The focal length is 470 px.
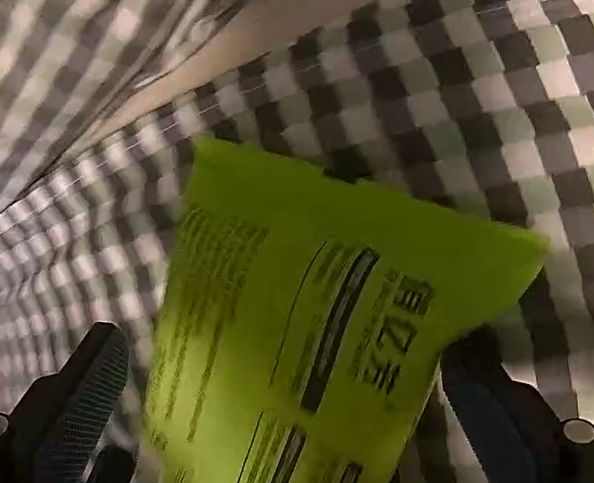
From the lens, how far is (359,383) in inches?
4.07

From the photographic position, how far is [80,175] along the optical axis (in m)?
0.18

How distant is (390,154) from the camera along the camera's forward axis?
0.12 m

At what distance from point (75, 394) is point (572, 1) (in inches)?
5.90

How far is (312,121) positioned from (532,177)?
0.06 m

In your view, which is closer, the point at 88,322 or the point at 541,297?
the point at 541,297

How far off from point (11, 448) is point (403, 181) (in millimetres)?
111

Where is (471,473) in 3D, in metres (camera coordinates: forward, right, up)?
(0.119, 0.050, -0.068)

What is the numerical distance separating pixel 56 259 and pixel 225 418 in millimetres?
127

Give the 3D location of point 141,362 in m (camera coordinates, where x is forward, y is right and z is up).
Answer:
(0.178, -0.062, -0.049)

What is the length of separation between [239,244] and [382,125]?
5.0cm

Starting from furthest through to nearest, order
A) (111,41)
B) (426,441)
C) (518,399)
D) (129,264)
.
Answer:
(129,264) > (111,41) > (426,441) > (518,399)

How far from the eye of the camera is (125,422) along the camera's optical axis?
0.601 ft

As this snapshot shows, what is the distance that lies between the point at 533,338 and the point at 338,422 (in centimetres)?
5.4

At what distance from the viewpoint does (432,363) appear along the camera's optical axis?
0.324ft

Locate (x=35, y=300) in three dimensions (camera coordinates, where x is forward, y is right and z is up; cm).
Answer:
(21.1, -13.1, -3.2)

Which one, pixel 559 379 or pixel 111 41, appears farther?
pixel 111 41

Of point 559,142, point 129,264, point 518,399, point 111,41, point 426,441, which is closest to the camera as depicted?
point 518,399

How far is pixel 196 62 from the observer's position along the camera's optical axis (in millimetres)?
158

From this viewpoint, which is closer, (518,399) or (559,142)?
(518,399)

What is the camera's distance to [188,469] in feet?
0.41

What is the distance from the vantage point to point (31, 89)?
0.493 ft

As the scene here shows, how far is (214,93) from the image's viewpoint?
0.490 feet
